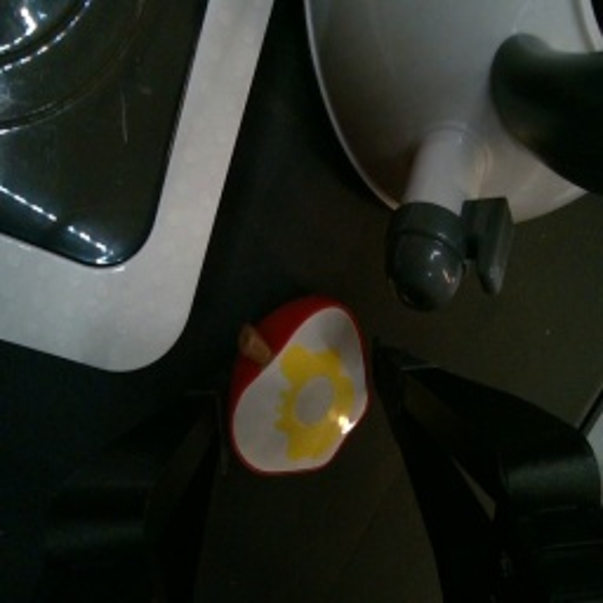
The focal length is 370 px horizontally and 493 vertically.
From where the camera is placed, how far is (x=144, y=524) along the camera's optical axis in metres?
0.069

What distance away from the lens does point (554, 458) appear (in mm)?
71

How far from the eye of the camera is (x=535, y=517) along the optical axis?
7.0 cm

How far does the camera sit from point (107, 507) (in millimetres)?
70

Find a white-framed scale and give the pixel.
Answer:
(107, 180)

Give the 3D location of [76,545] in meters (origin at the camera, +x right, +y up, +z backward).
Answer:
(-0.042, -0.034, -0.069)

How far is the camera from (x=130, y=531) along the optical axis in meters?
0.069

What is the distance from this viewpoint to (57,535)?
0.069 metres

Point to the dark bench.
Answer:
(283,213)

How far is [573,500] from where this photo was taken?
0.071 metres

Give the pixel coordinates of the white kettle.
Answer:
(448, 95)

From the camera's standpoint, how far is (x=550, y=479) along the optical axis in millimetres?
71
